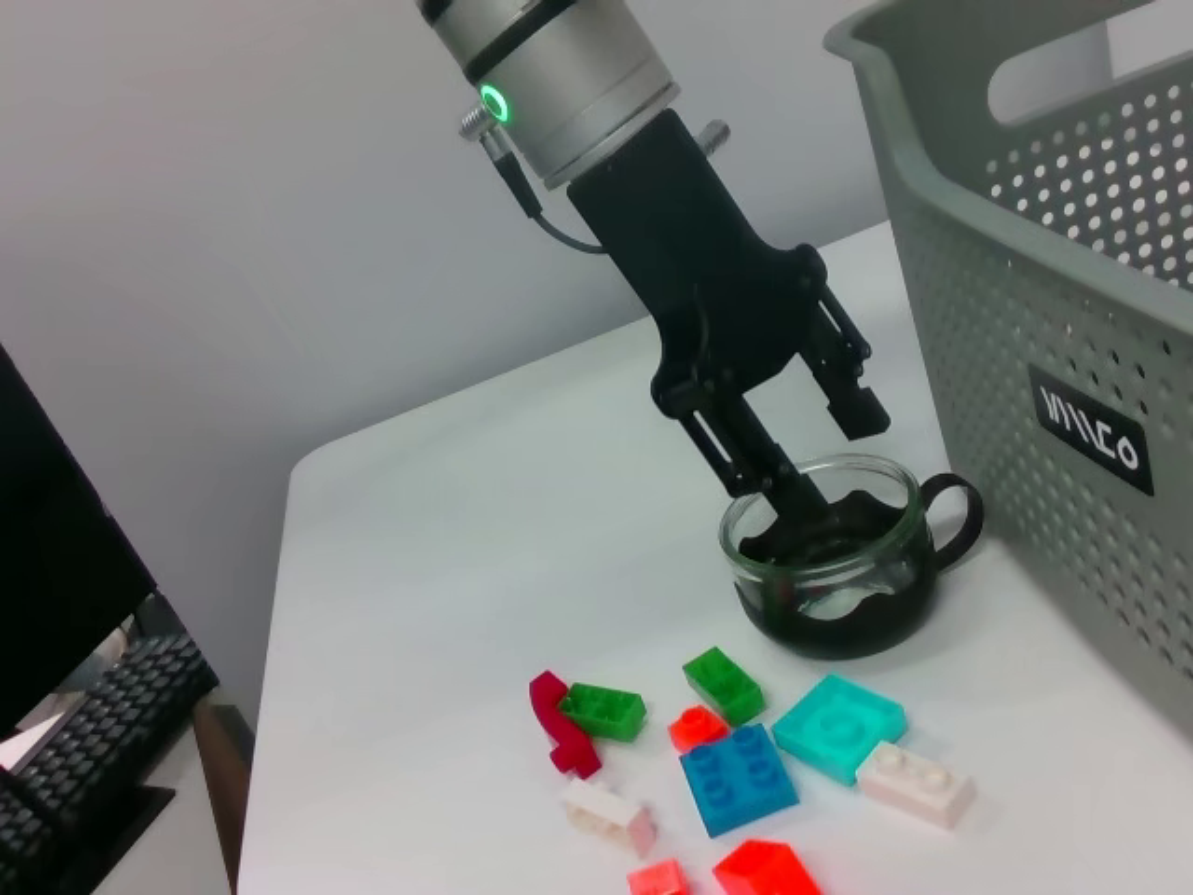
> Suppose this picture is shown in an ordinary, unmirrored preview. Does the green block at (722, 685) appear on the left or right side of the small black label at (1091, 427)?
left
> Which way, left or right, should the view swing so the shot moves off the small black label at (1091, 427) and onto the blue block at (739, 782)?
left
